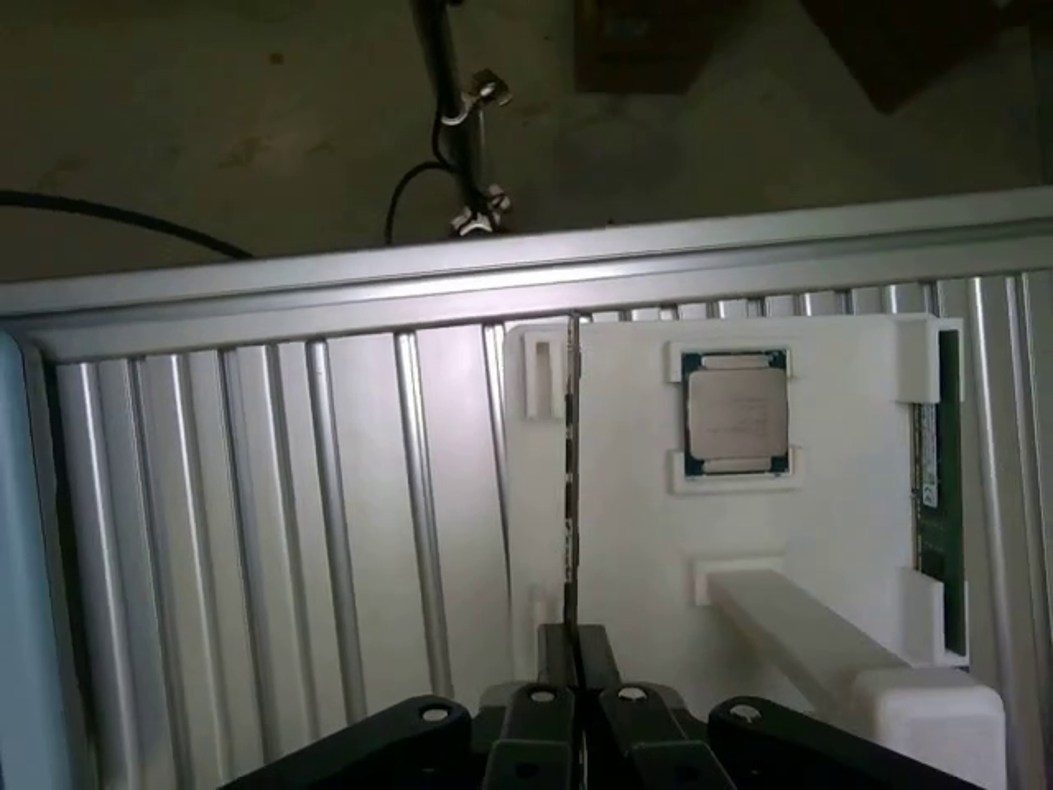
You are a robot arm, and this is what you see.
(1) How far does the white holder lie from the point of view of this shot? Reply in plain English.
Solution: It's roughly 11.2 inches from the lens.
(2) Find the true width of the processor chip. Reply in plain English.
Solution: Best guess: 1.7 inches.
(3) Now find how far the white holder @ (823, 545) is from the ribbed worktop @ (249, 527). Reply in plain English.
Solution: 10.1 inches
